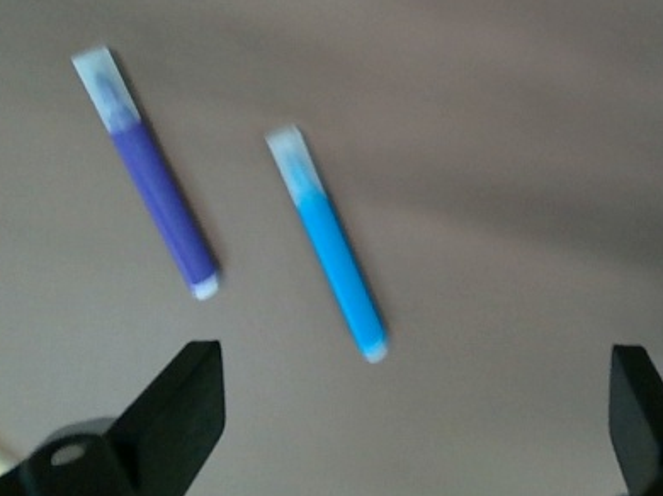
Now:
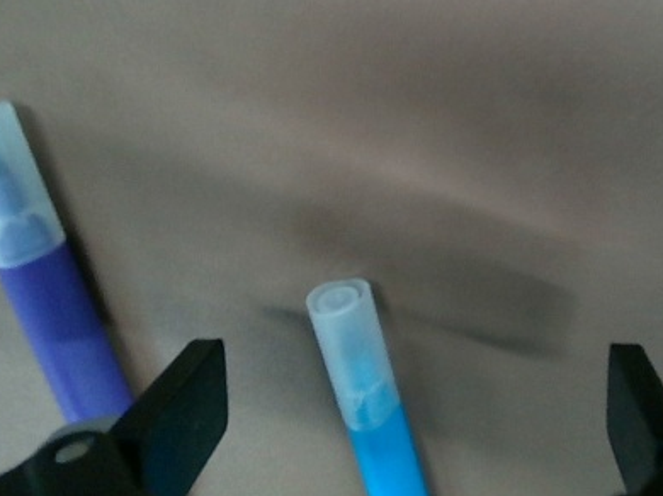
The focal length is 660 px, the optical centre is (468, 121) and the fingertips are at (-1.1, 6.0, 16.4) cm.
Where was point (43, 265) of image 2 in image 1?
[131, 133]
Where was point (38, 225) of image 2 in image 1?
[127, 111]
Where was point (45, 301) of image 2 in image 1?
[134, 151]
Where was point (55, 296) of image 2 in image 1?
[139, 148]
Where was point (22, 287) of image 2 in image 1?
[122, 143]
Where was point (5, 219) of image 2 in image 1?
[111, 108]
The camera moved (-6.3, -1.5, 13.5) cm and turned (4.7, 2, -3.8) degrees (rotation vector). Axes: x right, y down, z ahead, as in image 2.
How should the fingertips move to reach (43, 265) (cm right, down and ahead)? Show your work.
Same point in image 1: (131, 133)
Lens distortion: small
Corrected for the turn = (131, 133) rotated by (-4.7, -2, 3.8) degrees = (98, 164)
Shift in y = 164 - 265 = -101 px
Pixels from centre = 164 - 121 = 43 px
Depth = (focal length * move down - pixels from centre * move ahead) / shift = (660 * (-1.5) - 43 * 13.5) / (-101) = (-990 - 580.5) / (-101) = -1570.5 / (-101) = 15.5 cm
Right of the camera = (x - centre x) * depth / focal length = (43 - 468) * 15.5 / 660 = -10.0 cm
Down from the camera = (y - centre y) * depth / focal length = (265 - 121) * 15.5 / 660 = 3.4 cm
From the fingertips = (right, down, depth) - fingertips = (-10.0, 3.4, 15.5) - (-1.1, 6.0, 16.4) = (-8.9, -2.6, -0.9) cm
Would closing now pinch that exact spot? no
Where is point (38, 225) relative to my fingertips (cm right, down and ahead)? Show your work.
Same point in image 1: (127, 111)
Lens distortion: small
Corrected for the turn = (127, 111) rotated by (-4.7, -2, 3.8) degrees = (97, 142)
Shift in y = 142 - 225 = -83 px
Pixels from centre = 142 - 121 = 21 px
Depth = (focal length * move down - pixels from centre * move ahead) / shift = (660 * (-1.5) - 21 * 13.5) / (-83) = (-990 - 283.5) / (-83) = -1273.5 / (-83) = 15.3 cm
Right of the camera = (x - centre x) * depth / focal length = (38 - 468) * 15.3 / 660 = -10.0 cm
Down from the camera = (y - centre y) * depth / focal length = (225 - 121) * 15.3 / 660 = 2.4 cm
From the fingertips = (right, down, depth) - fingertips = (-10.0, 2.4, 15.3) - (-1.1, 6.0, 16.4) = (-8.9, -3.6, -1.1) cm
Would closing now pinch that exact spot? no
